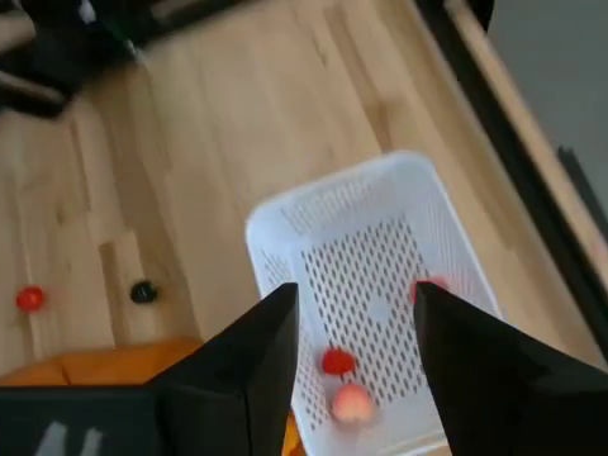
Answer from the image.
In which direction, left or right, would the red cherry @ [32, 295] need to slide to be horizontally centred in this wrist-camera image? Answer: right
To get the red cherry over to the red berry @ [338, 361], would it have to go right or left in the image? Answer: right
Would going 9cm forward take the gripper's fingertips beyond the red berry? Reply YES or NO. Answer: NO
